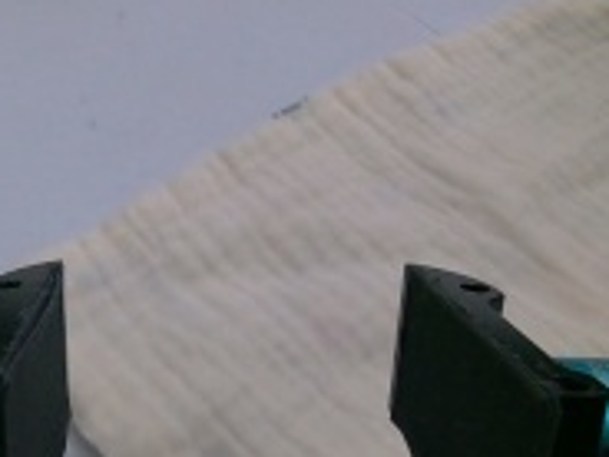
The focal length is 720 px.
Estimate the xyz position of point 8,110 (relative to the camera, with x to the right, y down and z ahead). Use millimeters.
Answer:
(-98, -39, 228)

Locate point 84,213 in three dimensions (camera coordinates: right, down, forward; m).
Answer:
(-0.066, -0.005, 0.209)

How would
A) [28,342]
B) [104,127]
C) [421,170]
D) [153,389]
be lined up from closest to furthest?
[28,342] → [153,389] → [104,127] → [421,170]

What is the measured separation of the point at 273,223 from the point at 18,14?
129 millimetres

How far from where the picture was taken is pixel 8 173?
0.692 feet

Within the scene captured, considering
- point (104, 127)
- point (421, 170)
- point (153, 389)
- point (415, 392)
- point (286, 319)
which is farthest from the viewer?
point (421, 170)

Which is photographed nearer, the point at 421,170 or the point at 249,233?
the point at 249,233

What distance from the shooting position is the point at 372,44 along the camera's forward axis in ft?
0.97

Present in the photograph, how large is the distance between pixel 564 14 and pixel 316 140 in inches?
5.96

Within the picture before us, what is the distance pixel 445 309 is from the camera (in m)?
0.10

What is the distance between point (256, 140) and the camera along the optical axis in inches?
9.71

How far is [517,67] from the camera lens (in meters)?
0.31

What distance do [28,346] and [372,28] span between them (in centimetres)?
25.1

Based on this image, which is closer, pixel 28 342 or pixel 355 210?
pixel 28 342

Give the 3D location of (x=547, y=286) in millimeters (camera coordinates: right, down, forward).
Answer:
(72, 18, 236)

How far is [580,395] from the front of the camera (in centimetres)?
7.6

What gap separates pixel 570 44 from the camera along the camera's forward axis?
0.33 m

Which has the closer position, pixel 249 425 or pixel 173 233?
pixel 249 425

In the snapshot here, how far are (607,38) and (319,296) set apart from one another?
0.656ft

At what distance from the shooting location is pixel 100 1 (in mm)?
276

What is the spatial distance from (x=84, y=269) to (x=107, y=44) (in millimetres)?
103

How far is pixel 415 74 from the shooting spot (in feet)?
0.95

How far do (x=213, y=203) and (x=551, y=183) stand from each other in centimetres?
11.9
